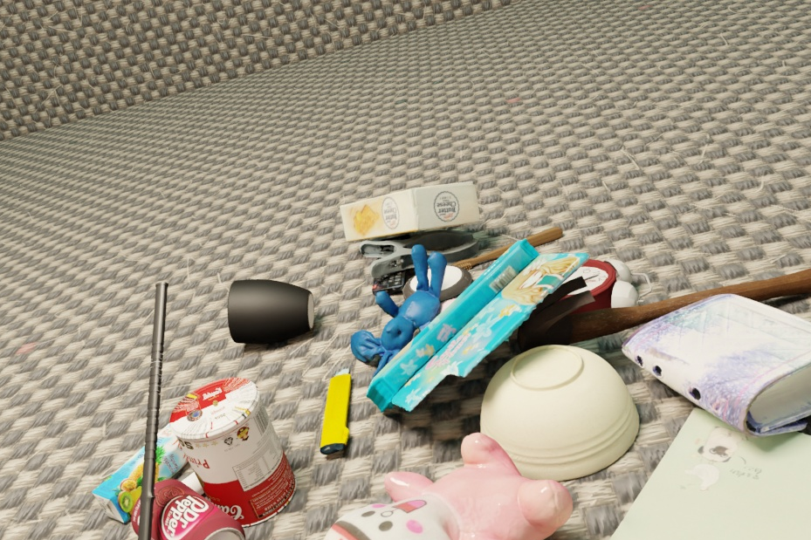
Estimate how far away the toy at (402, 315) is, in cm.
93.8
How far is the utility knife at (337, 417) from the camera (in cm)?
87.9
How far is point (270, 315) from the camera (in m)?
1.02
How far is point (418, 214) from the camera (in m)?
1.11
